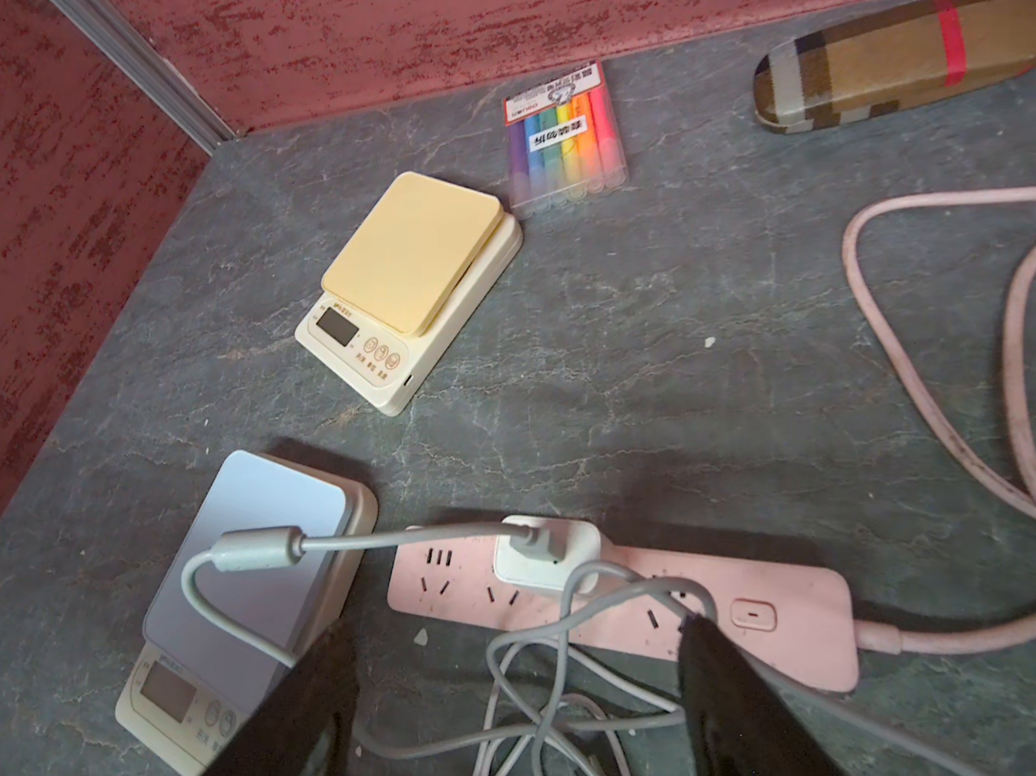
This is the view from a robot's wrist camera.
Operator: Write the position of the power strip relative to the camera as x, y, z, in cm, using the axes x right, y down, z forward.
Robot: (11.7, 10.1, 22.6)
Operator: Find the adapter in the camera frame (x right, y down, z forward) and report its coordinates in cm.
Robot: (0.9, 8.1, 21.5)
